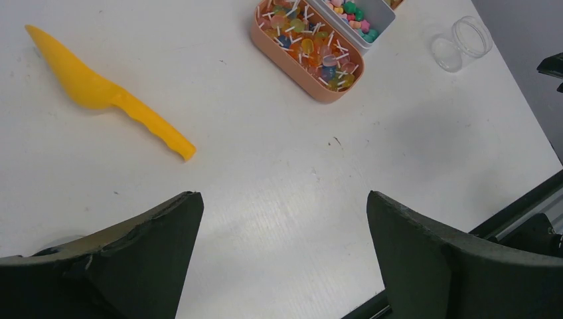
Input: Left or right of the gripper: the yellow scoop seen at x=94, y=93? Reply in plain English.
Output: The yellow scoop seen at x=94, y=93 is positioned to the gripper's left.
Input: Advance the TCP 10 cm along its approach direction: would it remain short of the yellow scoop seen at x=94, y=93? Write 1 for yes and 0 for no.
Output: 1
